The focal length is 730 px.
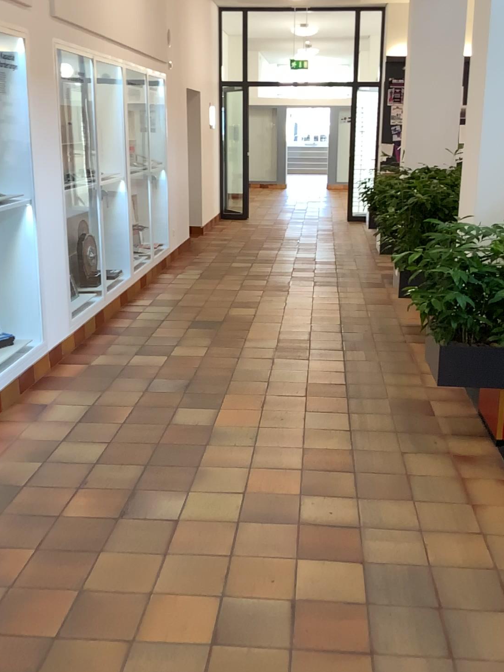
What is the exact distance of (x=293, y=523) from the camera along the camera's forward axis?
308 centimetres

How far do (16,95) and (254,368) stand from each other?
2.29 m

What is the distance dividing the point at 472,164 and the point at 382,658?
3.09m

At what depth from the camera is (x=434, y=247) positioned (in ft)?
12.8

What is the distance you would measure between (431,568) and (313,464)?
3.09 feet

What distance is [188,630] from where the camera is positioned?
2457 mm

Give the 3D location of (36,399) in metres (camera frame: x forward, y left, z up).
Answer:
(4.43, 1.28, -0.37)

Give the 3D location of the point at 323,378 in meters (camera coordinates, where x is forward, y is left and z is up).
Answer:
(4.77, -0.47, -0.28)

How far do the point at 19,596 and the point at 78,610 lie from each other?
23cm

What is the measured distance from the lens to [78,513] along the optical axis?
10.4 ft

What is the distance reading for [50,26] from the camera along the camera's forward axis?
4720 mm

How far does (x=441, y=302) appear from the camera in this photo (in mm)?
3765

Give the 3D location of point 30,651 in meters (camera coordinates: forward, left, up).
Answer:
(2.37, 0.69, -0.98)

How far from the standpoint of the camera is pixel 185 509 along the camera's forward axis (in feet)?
10.5

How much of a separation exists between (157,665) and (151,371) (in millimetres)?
2754

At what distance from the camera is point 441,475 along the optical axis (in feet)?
11.4

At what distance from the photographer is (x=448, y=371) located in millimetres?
3755
